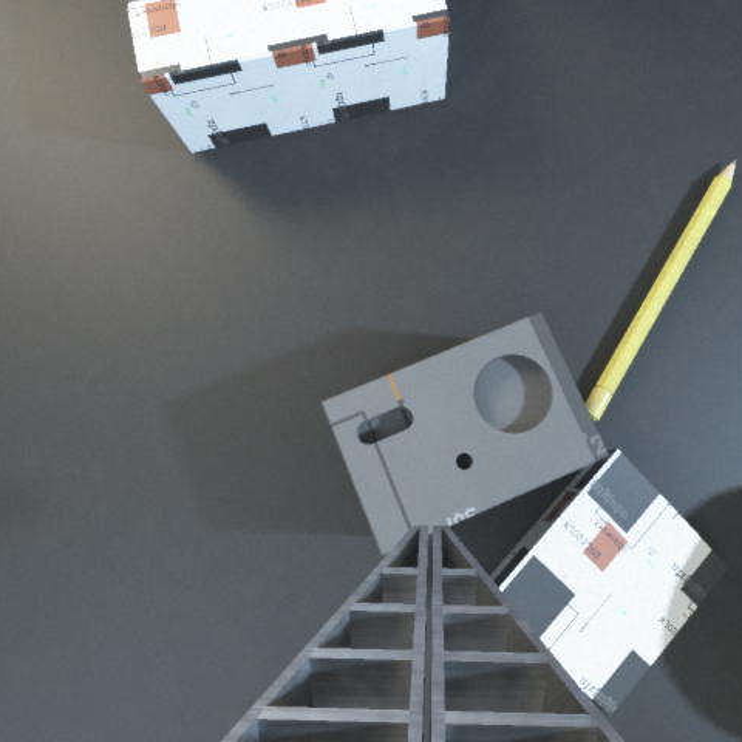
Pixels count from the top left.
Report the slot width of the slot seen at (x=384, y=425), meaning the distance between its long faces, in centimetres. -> 0.7 cm
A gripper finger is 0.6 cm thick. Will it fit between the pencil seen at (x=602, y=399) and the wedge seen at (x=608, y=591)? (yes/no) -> yes
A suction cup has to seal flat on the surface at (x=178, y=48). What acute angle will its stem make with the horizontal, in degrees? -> 90°
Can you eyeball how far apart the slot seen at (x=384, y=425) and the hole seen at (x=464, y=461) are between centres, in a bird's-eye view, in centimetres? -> 2.6 cm
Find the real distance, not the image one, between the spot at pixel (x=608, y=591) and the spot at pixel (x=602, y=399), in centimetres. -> 6.7 cm
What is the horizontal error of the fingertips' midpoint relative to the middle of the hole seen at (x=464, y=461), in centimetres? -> 2.1 cm
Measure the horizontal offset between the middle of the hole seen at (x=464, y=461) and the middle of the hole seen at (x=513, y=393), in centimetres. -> 2.5 cm
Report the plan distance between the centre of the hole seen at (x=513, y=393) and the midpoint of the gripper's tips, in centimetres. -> 4.6 cm
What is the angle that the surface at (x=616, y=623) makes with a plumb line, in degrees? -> 71°
